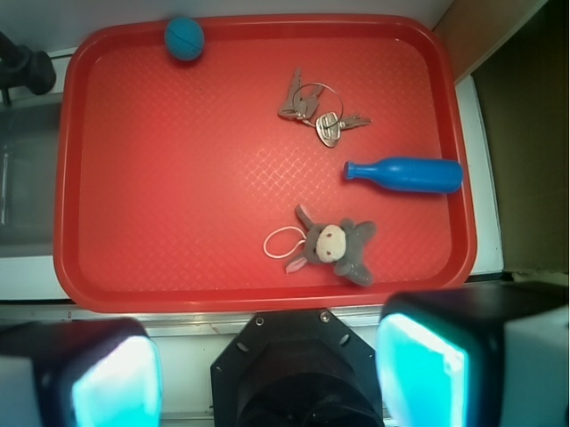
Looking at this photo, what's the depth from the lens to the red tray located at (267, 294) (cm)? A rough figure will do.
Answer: ~28 cm.
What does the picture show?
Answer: A red tray seen from above holds a blue ball, a set of keys, a blue bottle-shaped object and a small plush donkey with a loop, with parts of a gripper at the bottom edge.
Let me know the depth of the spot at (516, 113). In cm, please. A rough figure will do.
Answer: ~28 cm.
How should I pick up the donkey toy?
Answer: Gently grasp its soft body.
